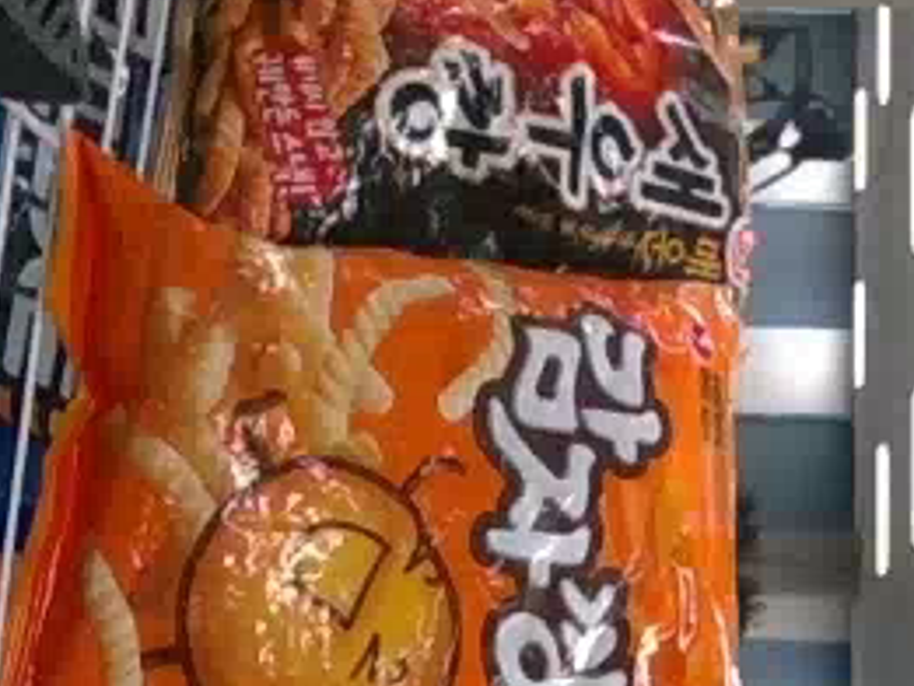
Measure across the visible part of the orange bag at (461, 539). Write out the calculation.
Actual span ≈ 20.3 cm
Endpoints: (48, 465), (734, 588)
Span in the image = √((734 - 48)² + (588 - 465)²) = 697 px
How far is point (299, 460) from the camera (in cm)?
35.7
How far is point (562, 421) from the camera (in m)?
0.401
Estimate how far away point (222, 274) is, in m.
0.355
